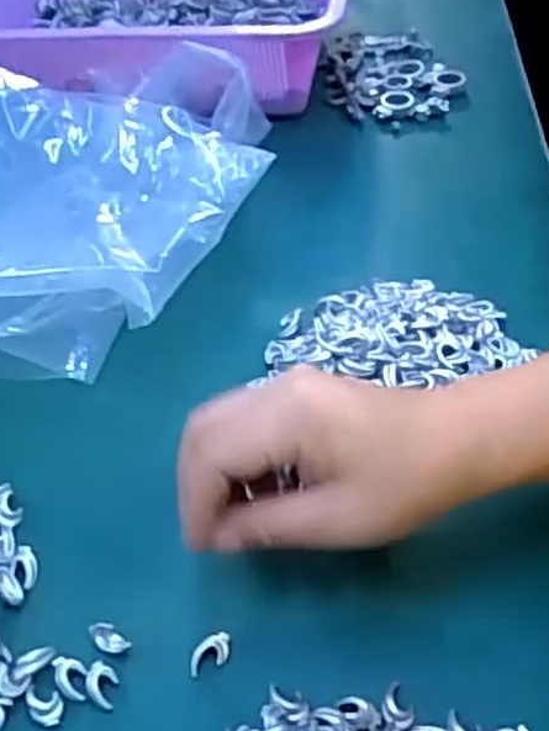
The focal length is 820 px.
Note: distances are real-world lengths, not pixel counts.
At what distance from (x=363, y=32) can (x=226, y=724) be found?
0.613 meters

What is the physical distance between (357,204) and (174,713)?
357mm

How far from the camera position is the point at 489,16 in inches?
29.25

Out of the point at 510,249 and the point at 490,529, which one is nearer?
the point at 490,529

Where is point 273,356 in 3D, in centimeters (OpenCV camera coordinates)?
(-0.1, -0.4, 45.2)

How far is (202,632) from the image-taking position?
34.1 cm

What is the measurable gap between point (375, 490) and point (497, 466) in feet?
0.168

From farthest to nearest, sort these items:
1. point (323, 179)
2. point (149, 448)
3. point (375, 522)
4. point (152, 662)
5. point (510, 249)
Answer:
1. point (323, 179)
2. point (510, 249)
3. point (149, 448)
4. point (152, 662)
5. point (375, 522)

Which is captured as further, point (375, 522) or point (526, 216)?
point (526, 216)

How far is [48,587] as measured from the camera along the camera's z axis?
1.192 ft

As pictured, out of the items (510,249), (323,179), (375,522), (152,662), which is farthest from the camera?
(323,179)

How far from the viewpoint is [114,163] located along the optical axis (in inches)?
20.31

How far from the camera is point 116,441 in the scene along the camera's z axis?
436 millimetres

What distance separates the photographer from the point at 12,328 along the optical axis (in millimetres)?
473

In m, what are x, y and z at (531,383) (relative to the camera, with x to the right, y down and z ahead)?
(0.102, 0.008, 0.324)

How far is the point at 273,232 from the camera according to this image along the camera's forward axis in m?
0.527

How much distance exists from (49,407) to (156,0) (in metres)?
0.465

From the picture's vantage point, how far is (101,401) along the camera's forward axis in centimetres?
45.0

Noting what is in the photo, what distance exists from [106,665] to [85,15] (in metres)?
0.585

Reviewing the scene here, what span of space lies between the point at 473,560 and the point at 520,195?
0.944 ft

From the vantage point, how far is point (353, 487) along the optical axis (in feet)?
0.974

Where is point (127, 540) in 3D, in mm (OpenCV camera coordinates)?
(-70, 84, 389)

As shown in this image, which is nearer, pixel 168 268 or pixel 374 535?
pixel 374 535
